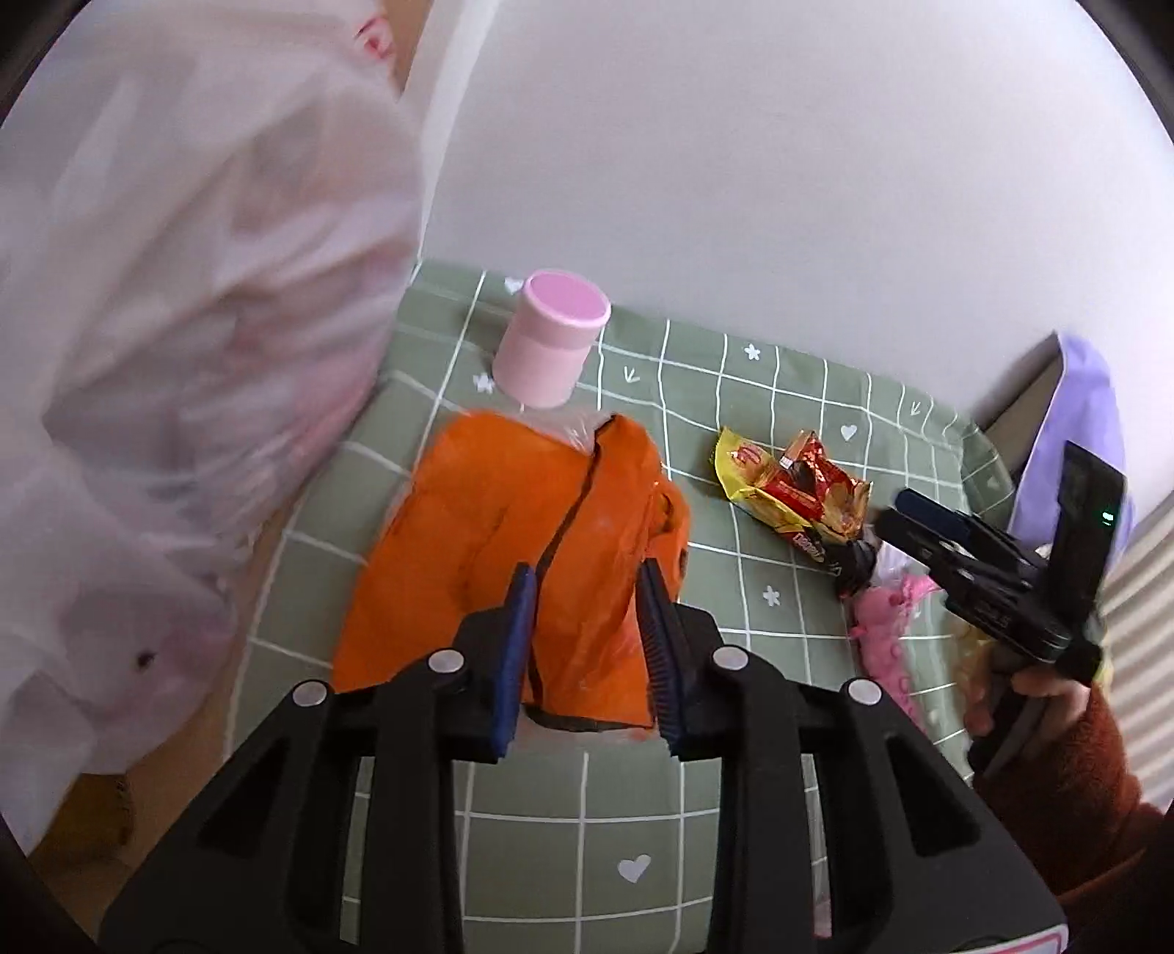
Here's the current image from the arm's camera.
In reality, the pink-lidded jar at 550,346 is 50 millimeters wide.
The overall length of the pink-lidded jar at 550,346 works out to 87 millimeters.
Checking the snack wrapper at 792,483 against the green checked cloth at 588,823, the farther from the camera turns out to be the snack wrapper.
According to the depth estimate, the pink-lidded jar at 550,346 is 249 millimeters from the camera.
